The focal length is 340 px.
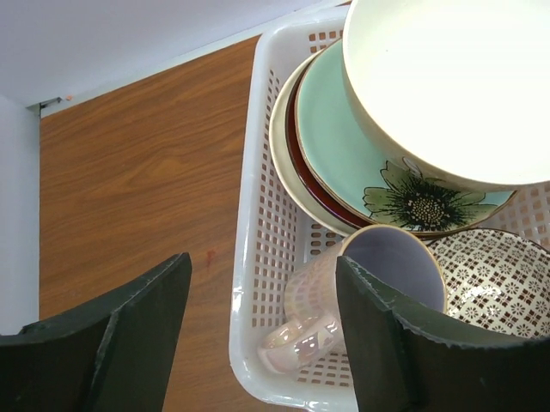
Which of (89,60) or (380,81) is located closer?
(380,81)

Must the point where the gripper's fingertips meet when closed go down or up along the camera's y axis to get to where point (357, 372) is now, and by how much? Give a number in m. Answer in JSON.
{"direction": "down", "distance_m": 0.032}

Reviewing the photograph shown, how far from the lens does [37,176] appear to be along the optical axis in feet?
1.590

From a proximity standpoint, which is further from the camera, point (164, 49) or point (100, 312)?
point (164, 49)

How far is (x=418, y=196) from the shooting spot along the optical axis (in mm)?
274

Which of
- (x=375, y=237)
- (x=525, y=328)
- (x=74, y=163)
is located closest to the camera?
(x=375, y=237)

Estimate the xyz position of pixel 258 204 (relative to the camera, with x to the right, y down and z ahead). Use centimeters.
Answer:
(-1.9, -0.4, 29.1)

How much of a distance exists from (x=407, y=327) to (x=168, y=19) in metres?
0.515

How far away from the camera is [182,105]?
0.463 metres

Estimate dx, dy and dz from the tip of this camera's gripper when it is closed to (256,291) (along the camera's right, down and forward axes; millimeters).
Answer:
(-12, 43, 127)

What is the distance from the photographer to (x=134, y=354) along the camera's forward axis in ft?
0.306

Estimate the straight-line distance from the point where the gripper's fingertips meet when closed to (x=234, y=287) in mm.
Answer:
124

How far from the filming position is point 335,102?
11.27 inches

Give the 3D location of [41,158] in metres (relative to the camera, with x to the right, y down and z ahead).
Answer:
(-0.353, -0.075, 0.490)

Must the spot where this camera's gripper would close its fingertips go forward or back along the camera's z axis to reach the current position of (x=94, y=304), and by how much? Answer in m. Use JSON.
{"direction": "back", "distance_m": 0.059}

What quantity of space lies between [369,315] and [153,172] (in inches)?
15.73

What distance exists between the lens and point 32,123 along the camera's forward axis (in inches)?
20.89

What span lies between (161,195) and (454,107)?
0.340 metres

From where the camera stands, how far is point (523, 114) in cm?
23.0

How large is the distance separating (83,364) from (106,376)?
0.012 m

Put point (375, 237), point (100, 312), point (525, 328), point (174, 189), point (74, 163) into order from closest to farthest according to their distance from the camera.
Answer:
point (100, 312) → point (375, 237) → point (525, 328) → point (174, 189) → point (74, 163)

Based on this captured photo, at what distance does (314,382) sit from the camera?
245mm

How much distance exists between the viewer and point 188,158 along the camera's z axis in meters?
0.434

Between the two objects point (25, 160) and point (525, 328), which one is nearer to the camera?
point (525, 328)

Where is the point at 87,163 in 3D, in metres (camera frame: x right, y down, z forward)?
(-0.273, -0.064, 0.469)

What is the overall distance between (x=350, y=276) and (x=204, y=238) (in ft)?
0.970

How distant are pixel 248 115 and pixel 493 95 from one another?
196 millimetres
